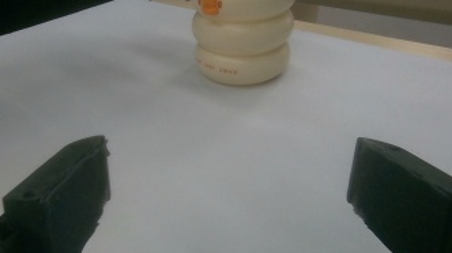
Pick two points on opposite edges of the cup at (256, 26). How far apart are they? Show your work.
Actual size ~ 9.6 cm
Endpoints: (192, 26), (293, 26)
Apparent size = 293 - 192 = 101 px
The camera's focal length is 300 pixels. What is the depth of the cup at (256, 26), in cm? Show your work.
Distance from the camera = focal length * actual size / apparent size = 300 * 9.6 / 101 = 28.5 cm
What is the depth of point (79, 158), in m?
0.07
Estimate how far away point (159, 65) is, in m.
0.35
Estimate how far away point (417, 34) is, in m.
1.37
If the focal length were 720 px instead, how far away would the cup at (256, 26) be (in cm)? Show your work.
Distance from the camera = focal length * actual size / apparent size = 720 * 9.6 / 101 = 68.4 cm
